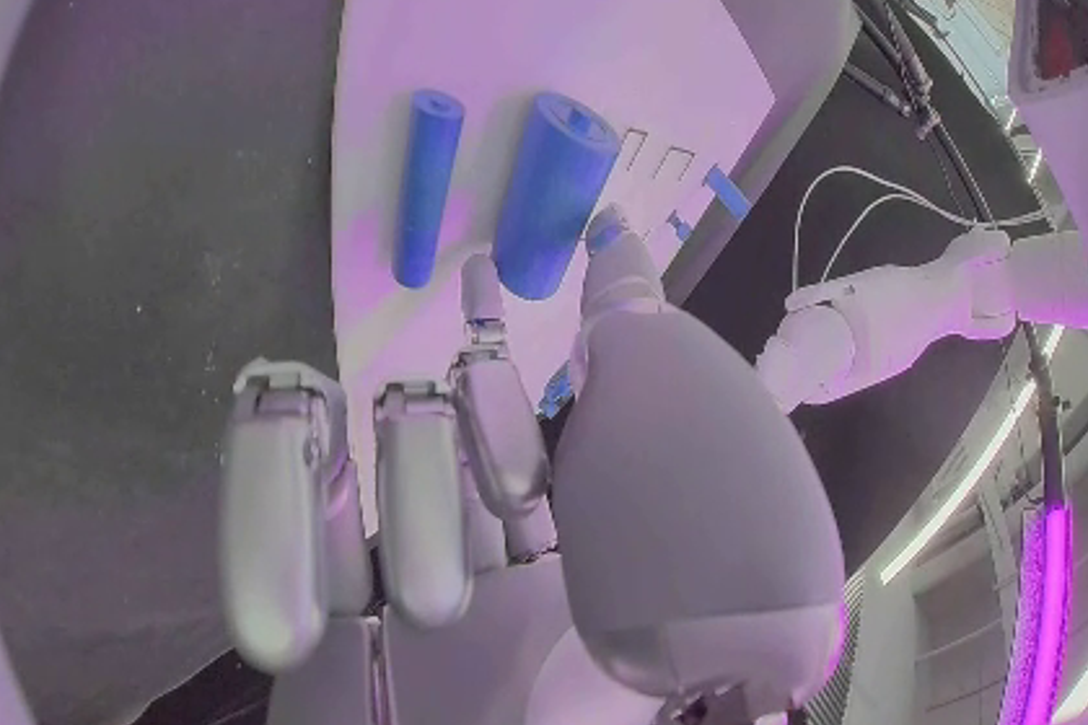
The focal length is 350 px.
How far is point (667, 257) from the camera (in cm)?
36.0
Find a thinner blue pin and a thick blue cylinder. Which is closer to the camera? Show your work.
Thinner blue pin: pixel (428, 187), depth ~ 8.7 cm
Thick blue cylinder: pixel (553, 198), depth ~ 11.5 cm
Comparison: 8.7 < 11.5
Answer: thinner blue pin
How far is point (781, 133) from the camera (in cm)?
41.8
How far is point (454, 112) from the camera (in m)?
0.080
